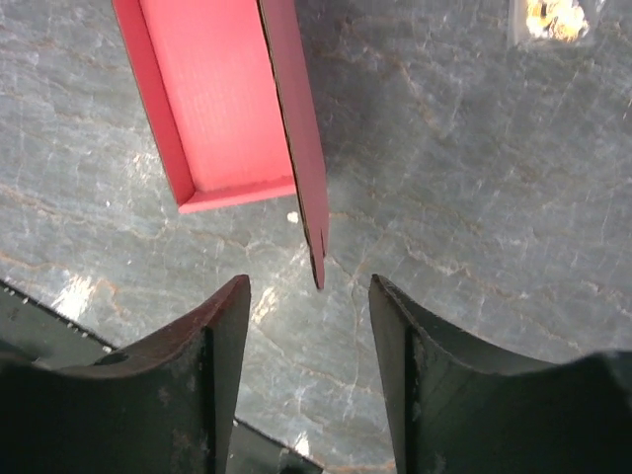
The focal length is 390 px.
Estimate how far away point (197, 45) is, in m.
0.21
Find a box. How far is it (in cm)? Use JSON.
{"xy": [218, 64], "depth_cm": 20.8}
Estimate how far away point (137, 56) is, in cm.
19.4
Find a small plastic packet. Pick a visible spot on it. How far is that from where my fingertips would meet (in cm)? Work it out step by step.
Where the fingertips would meet: at (308, 285), depth ≈ 14.9 cm
Small plastic packet: at (538, 22), depth ≈ 19.7 cm
Ahead = object depth - fingertip depth = 19.7 - 14.9 = 4.8 cm
Right of the fingertips ≈ 11.8 cm
Down from the fingertips ≈ -12.9 cm
Distance = √(ahead² + right² + down²) = √(4.8² + 11.8² + (-12.9)²) = 18.1 cm
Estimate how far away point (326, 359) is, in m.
0.27
